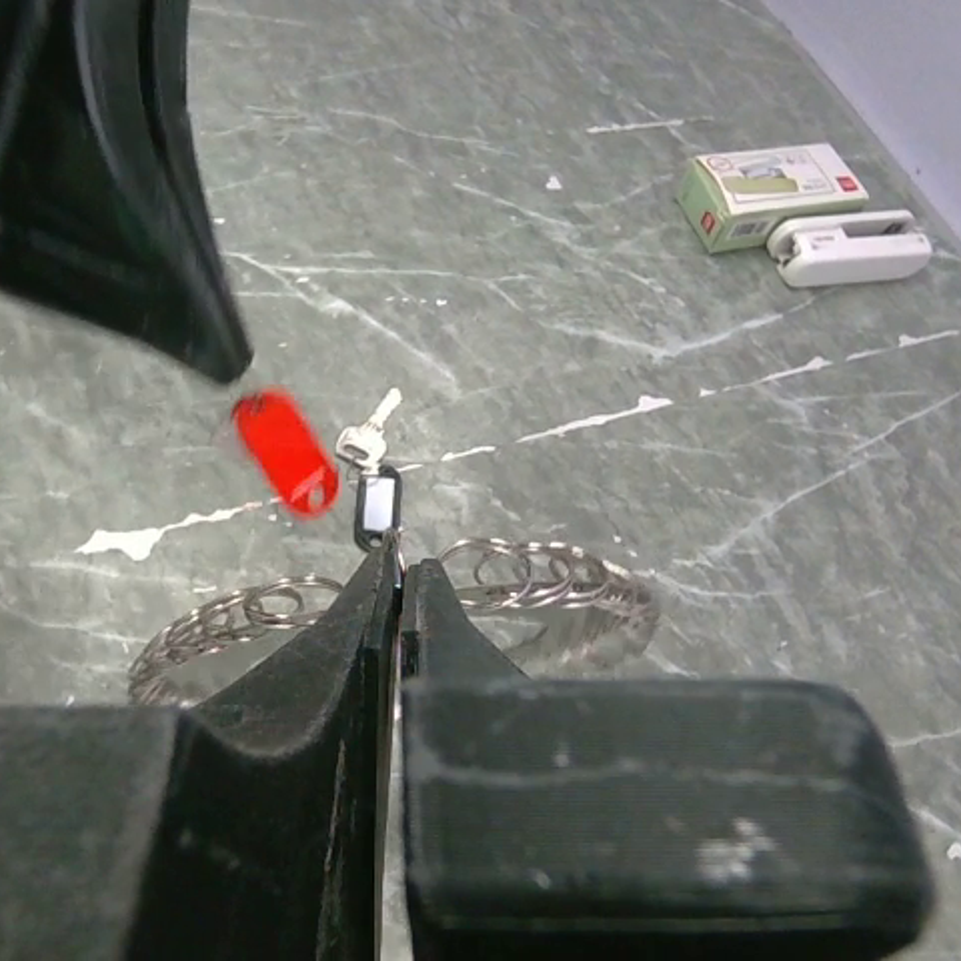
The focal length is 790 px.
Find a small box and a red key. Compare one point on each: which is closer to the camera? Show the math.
Small box: pixel (735, 195), depth ≈ 49.4 cm
Red key: pixel (273, 429), depth ≈ 26.3 cm
Comparison: 26.3 < 49.4
Closer to the camera: red key
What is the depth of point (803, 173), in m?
0.515
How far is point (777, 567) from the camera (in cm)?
41.5
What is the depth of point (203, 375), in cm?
24.7
